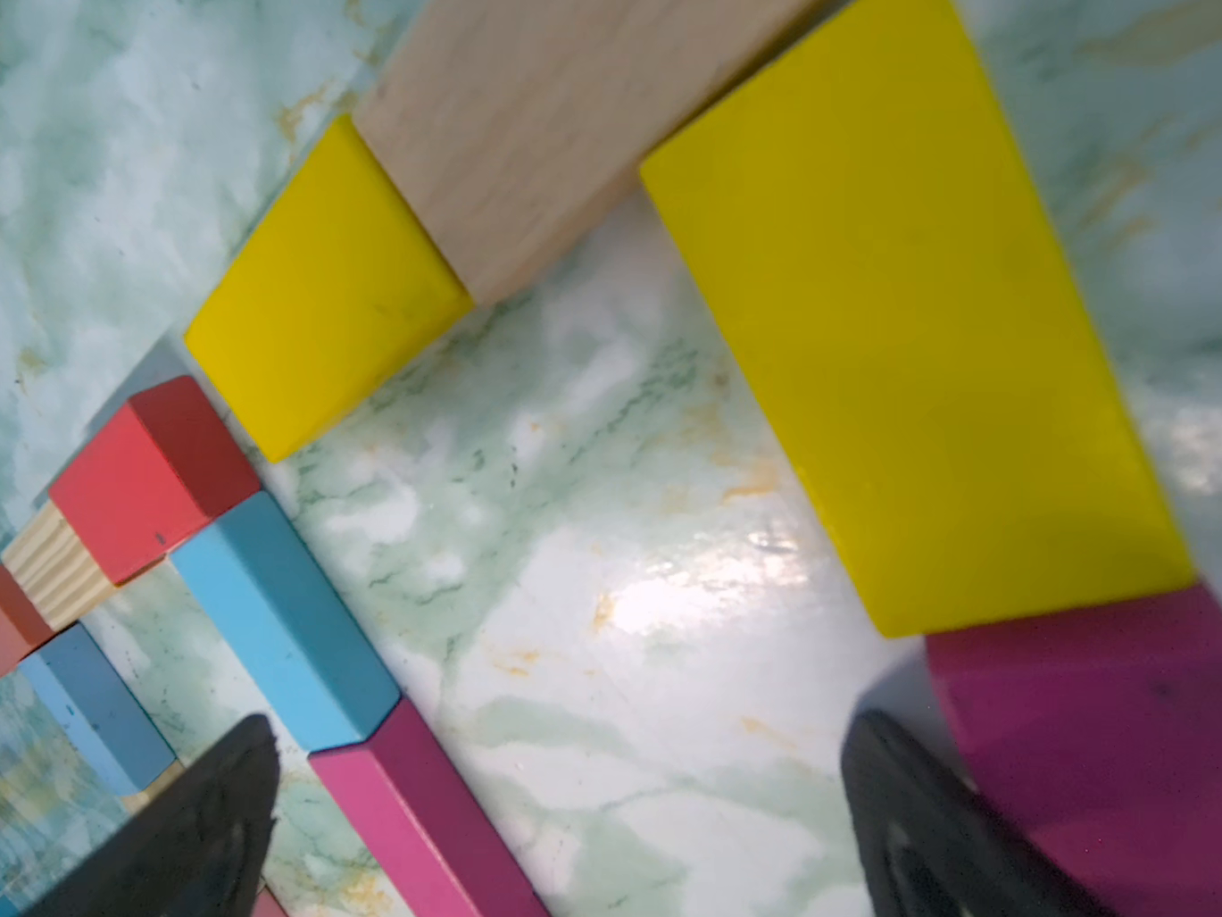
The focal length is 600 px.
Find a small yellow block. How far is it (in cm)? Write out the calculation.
Location: (326, 291)
Edge pixels: (258, 226), (387, 380)
Size in pixels = sqrt((387 - 258)**2 + (380 - 226)**2) = 201 px
Actual size ~ 2.9 cm
Distance = focal length * actual size / size in pixels = 600 * 2.9 / 201 = 8.7 cm
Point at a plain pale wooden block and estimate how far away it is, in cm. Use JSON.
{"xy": [586, 67], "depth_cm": 6.5}
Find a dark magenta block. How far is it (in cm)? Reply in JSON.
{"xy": [1142, 764], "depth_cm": 6.2}
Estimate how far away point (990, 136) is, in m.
0.051
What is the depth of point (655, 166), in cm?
6.4
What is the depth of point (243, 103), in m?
0.103
